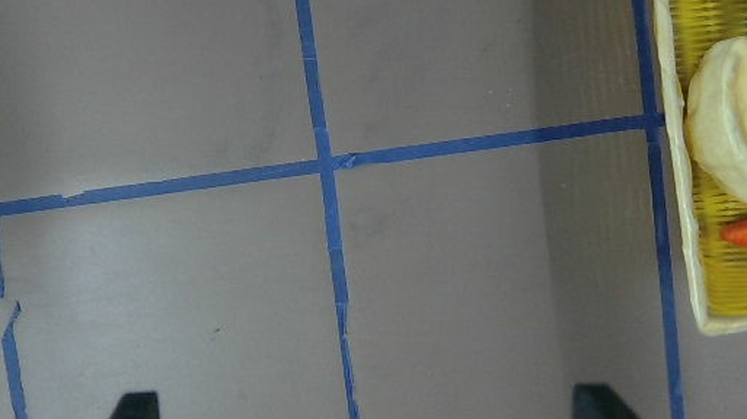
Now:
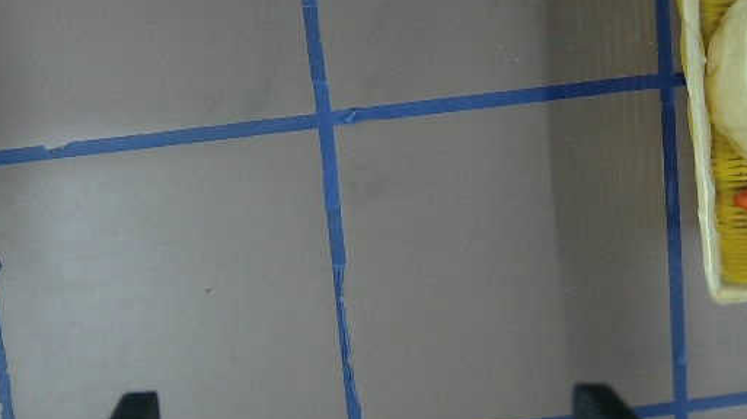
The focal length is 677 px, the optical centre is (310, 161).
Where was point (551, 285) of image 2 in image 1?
[548, 320]
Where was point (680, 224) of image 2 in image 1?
[671, 259]
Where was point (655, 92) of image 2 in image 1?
[641, 132]
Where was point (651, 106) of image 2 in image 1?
[638, 146]
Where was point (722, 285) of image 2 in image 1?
[709, 317]
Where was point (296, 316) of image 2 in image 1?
[302, 354]
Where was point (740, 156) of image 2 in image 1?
[724, 192]
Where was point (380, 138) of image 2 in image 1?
[379, 181]
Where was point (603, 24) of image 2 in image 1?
[588, 68]
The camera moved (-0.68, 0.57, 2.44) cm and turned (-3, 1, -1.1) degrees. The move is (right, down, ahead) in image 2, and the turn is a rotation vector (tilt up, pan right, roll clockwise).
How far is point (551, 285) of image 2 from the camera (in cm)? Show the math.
Same point in image 1: (548, 320)
Lens distortion: small
Corrected for the turn = (548, 320) rotated by (3, -1, 1.1) degrees = (530, 287)
Parallax in x = 530 − 551 = -21 px
Pixels from centre = 530 − 310 = 220 px
Depth = (focal length × move right − pixels from centre × move ahead) ÷ parallax = (677 × (-0.68) − 220 × 2.44) ÷ (-21) = (-460.36 − 536.8) ÷ (-21) = -997.16 ÷ (-21) = 47.5 cm
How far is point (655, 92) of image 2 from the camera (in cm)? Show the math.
Same point in image 1: (641, 132)
Lens distortion: small
Corrected for the turn = (641, 132) rotated by (3, -1, 1.1) degrees = (628, 103)
Parallax in x = 628 − 655 = -27 px
Pixels from centre = 628 − 310 = 318 px
Depth = (focal length × move right − pixels from centre × move ahead) ÷ parallax = (677 × (-0.68) − 318 × 2.44) ÷ (-27) = (-460.36 − 775.92) ÷ (-27) = -1236.28 ÷ (-27) = 45.8 cm
